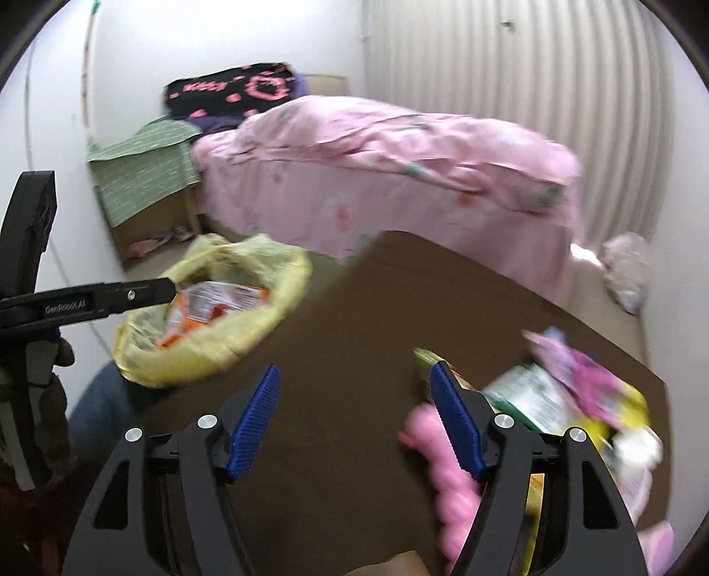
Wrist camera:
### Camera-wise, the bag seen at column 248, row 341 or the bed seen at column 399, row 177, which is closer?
The bag is closer to the camera.

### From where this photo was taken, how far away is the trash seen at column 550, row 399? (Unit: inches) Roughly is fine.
The trash seen at column 550, row 399 sits about 7 in away.

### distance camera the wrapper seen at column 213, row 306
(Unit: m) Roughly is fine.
Roughly 0.33 m from the viewpoint.

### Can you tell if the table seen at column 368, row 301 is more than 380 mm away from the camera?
no

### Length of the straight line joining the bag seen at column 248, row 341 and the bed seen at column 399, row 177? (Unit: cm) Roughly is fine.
42 cm or so.

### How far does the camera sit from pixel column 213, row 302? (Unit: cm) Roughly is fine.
It's about 33 cm away.

